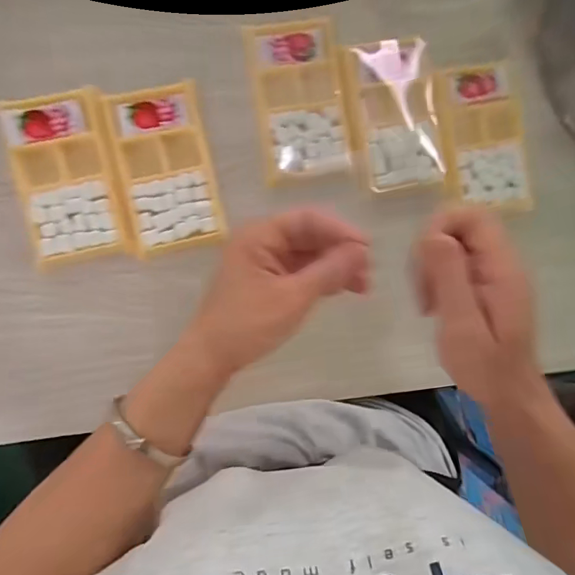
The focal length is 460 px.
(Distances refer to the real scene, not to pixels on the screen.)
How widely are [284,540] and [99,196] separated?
0.958ft

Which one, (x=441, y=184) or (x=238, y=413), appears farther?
(x=441, y=184)

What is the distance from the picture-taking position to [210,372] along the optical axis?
0.859ft

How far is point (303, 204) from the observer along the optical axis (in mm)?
401

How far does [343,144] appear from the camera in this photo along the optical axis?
15.80 inches

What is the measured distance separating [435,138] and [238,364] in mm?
282

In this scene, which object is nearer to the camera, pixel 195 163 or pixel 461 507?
pixel 461 507

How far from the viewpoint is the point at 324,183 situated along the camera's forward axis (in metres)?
0.401

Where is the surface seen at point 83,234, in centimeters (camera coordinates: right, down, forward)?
(-16.5, -4.3, 37.4)

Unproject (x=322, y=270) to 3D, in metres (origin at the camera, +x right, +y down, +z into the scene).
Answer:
(0.020, -0.009, 0.259)

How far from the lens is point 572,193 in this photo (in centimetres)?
44.3

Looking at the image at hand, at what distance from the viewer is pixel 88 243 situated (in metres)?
0.377

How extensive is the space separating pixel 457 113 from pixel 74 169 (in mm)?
334

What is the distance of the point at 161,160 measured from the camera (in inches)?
15.24

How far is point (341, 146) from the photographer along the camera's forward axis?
400mm

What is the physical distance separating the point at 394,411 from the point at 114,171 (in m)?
0.324

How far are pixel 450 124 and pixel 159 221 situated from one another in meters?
0.270

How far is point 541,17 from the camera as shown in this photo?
411 millimetres

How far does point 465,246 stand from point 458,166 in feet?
0.657

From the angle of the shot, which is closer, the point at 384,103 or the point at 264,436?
the point at 264,436

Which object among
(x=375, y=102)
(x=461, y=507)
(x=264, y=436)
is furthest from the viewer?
(x=375, y=102)

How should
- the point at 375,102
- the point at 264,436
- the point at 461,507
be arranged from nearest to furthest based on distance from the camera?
the point at 461,507 → the point at 264,436 → the point at 375,102

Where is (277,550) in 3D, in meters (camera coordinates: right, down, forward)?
(-0.004, 0.113, 0.200)
